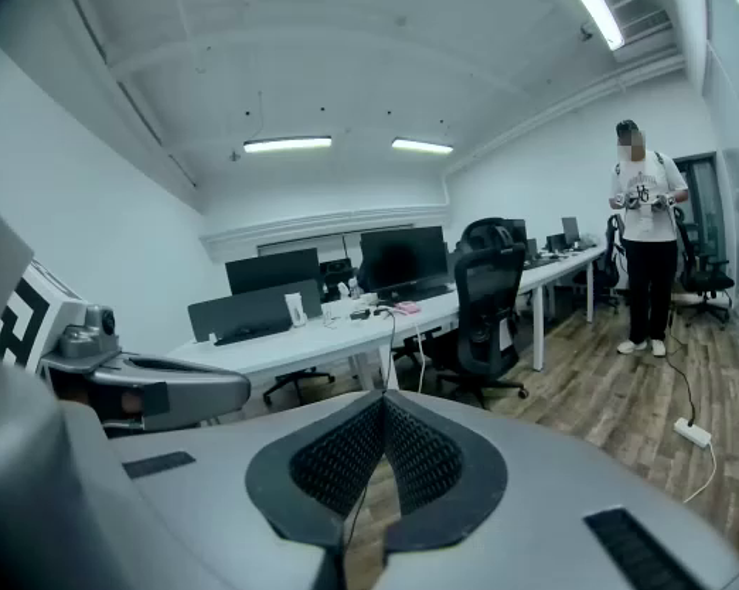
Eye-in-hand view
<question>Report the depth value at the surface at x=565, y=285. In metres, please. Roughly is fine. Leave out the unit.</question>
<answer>2.7</answer>
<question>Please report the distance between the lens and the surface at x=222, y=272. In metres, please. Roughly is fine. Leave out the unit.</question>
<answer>3.6</answer>
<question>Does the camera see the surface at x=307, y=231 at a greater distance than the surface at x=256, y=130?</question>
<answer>Yes.</answer>
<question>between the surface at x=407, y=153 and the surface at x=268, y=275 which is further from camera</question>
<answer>surface at x=407, y=153</answer>
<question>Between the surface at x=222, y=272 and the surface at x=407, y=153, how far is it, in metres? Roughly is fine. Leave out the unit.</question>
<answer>4.3</answer>
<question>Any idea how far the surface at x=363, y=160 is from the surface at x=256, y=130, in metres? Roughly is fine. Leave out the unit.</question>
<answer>2.0</answer>
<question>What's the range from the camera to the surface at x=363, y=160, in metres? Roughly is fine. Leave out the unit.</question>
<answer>3.8</answer>
